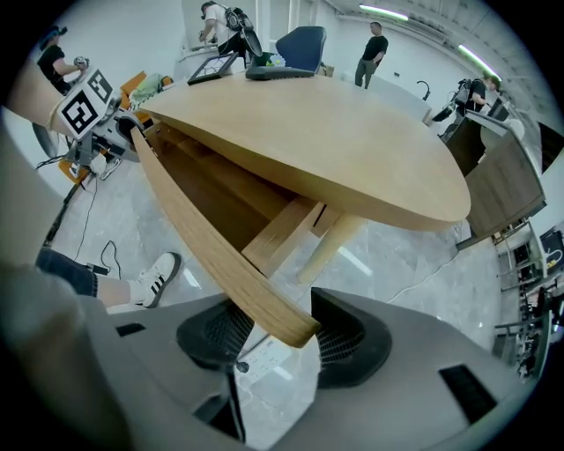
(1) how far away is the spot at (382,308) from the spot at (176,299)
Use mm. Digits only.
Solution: 599
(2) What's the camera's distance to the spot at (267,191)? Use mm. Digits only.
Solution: 157
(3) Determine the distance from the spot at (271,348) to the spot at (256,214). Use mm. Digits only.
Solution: 431
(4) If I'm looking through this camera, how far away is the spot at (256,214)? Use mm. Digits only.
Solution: 148
